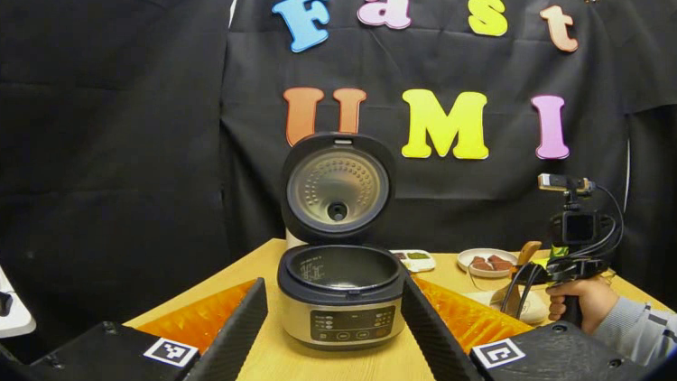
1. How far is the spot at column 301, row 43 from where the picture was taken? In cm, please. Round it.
101 centimetres
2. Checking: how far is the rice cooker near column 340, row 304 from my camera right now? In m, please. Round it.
0.39 metres
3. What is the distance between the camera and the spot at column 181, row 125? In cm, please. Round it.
90 centimetres
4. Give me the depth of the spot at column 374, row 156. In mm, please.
533 millimetres
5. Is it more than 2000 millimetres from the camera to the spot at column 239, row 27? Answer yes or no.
no
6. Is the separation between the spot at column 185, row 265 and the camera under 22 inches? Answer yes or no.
no
